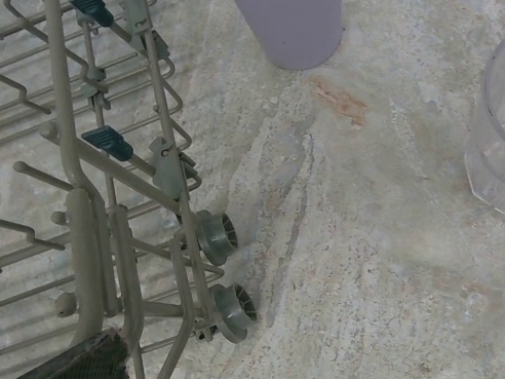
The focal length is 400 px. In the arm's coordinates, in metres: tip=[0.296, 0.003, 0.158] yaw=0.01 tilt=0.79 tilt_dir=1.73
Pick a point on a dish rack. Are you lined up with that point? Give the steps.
Dish rack: at (104, 46)
Going straight down, the gripper lands at: (357, 344)
Gap right in the image ≈ -0.207 m
Gap up in the image ≈ 0.239 m
Image right, in the arm's axes = (cos(yaw), sin(yaw)) = (cos(0.01), sin(0.01)) = (1.000, 0.010)
Image up, in the arm's axes = (-sin(yaw), cos(yaw)) = (-0.010, 1.000)
Move = gap right × image right + gap up × image up = -0.207 × (1.000, 0.010) + 0.239 × (-0.010, 1.000) = (-0.209, 0.237) m
New position = tip + move = (0.296, 0.003) + (-0.209, 0.237) = (0.087, 0.240) m
Distance to move = √((-0.209)² + 0.237²) = 0.316 m
Lined up (within 0.02 m)? 0.316 ≥ 0.02, so no
